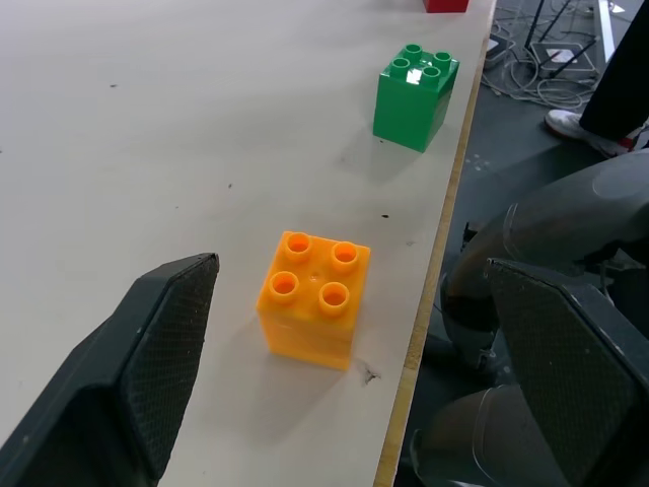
Quick one: point column 486, row 460 or point column 189, row 302, which is farther out from the camera?
Point column 486, row 460
What distance is point column 394, row 362 from the camera at? I need it in centimetres.
14.5 centimetres
Depth estimate for point column 234, row 210, please. I need it in centimetres.
19.3 centimetres
How far is point column 190, row 247 from me, looking through this camera? I need it in centimetres.
18.0 centimetres
Point column 281, row 453 is how far from the camera? I need it in centimetres.
12.9 centimetres
Find the distance between point column 189, row 302 and point column 190, row 247. I need it in centimetres.
10.3 centimetres
Estimate how far from the lens point column 143, row 443 is. I need it in centimetres.
6.3 centimetres
